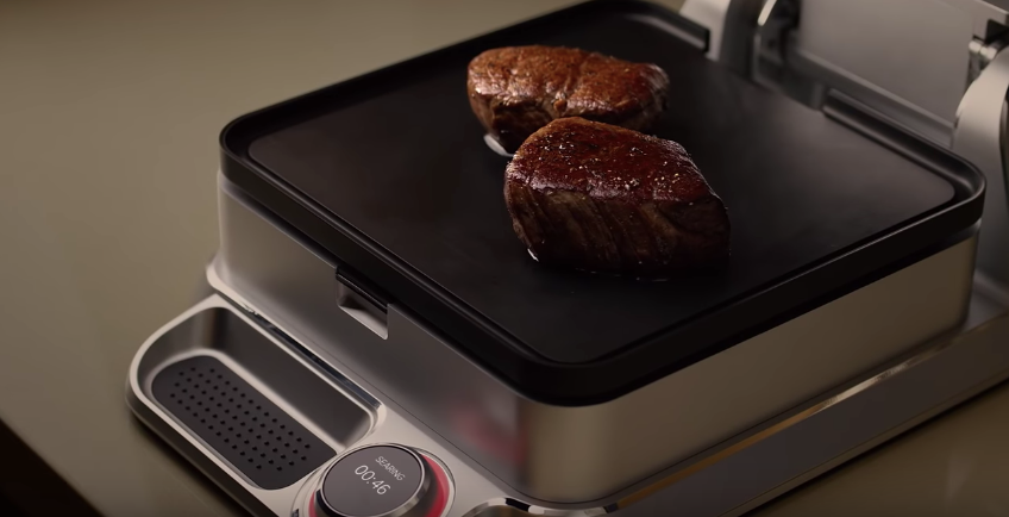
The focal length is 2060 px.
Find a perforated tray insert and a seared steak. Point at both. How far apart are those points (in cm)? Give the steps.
Perforated tray insert: at (239, 423), depth ≈ 94.5 cm
Seared steak: at (614, 201), depth ≈ 89.0 cm
Gap across the image ≈ 19.7 cm
Depth gap = 94.5 − 89.0 = 5.5 cm
Straight-line distance = √(gap across the image² + depth gap²) = √(19.7² + 5.5²) = 20.5 cm
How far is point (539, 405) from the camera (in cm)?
84.7
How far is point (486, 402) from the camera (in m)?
0.871
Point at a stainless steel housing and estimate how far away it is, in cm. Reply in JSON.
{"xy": [601, 428], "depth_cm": 85.1}
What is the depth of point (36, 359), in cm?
99.1
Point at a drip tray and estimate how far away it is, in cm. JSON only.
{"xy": [244, 398], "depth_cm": 96.1}
